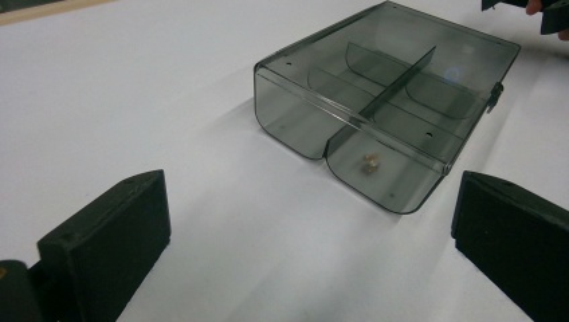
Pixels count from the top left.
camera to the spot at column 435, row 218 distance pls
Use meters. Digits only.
0.175
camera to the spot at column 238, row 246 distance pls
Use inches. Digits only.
6.0
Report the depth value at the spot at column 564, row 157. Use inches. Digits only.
8.7
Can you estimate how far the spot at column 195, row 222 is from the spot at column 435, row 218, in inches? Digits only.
5.6
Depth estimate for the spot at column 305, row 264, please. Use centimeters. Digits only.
14.9
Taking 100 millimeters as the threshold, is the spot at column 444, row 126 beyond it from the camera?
yep
